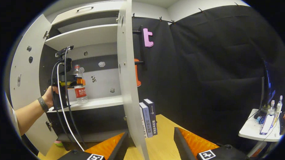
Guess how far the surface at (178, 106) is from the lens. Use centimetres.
Somewhere near 101.3 centimetres.

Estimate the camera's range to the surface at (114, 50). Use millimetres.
707 millimetres from the camera.

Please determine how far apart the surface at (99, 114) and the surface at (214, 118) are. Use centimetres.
Close to 109.2 centimetres.

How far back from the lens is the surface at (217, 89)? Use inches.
Approximately 28.3 inches.

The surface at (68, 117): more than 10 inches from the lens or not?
Yes

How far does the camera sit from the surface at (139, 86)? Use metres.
About 0.882 metres.

